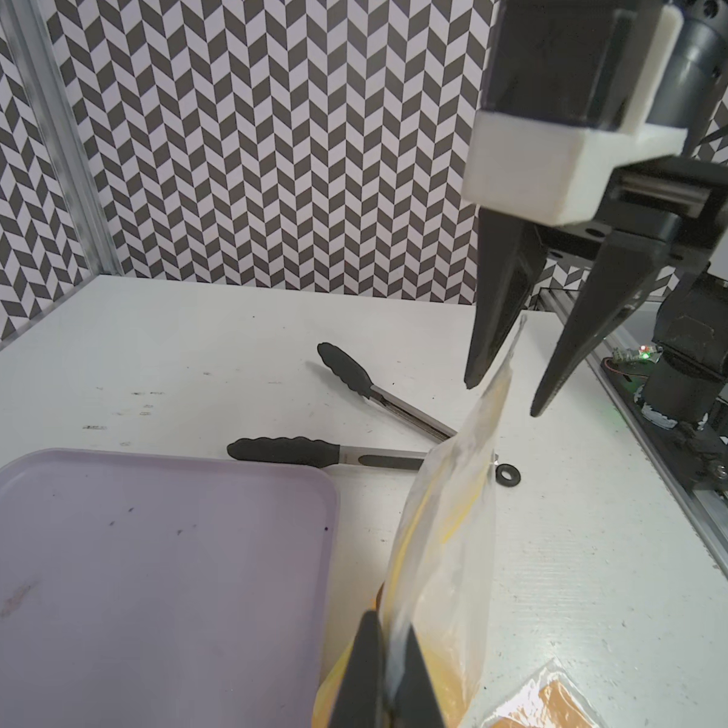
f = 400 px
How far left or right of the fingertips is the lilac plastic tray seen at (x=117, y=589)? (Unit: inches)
6.4 inches left
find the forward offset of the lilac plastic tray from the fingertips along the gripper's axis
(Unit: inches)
4.7 inches
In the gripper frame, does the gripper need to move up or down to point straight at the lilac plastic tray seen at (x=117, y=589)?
down
